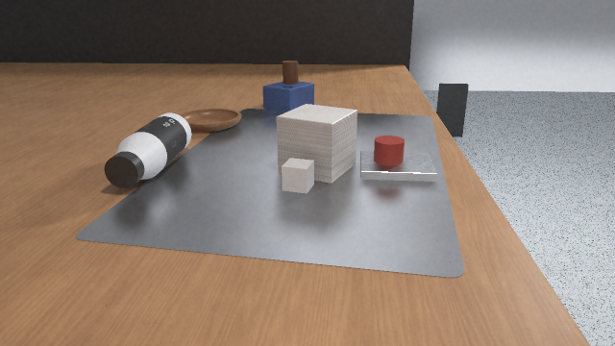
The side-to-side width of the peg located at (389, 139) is 2.9 cm.
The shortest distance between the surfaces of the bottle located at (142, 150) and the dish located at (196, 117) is 6.2 cm.
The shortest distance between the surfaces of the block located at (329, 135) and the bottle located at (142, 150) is 10.5 cm.
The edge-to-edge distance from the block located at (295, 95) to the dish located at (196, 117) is 7.2 cm.
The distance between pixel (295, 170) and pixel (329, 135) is 4.4 cm.
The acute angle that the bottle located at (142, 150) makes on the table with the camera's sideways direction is 85 deg.
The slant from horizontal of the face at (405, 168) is 2 deg.
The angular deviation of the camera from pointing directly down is 68 deg.
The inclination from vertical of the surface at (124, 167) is 0 deg.
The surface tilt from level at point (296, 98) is 90 deg.
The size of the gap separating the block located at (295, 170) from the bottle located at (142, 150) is 11.6 cm.
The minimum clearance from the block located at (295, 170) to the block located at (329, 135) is 0.6 cm.
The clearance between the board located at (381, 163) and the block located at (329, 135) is 0.5 cm.
